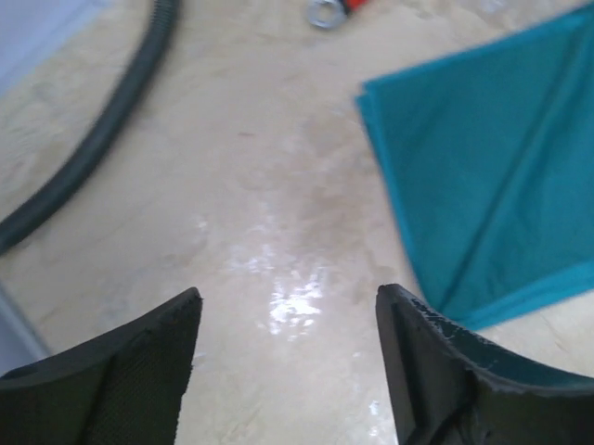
**The black corrugated hose — left of the gripper or not? Yes or no?**
Yes.

**The black corrugated hose: how far in front of the fingers, along the direction the hand points?**
Around 18.6 centimeters.

**How far is the cloth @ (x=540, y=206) from me, looking through this camera?**
Around 35.4 centimeters.

**what's the side-to-side gap from the fingers to the cloth**
Right: 20.9 centimeters.

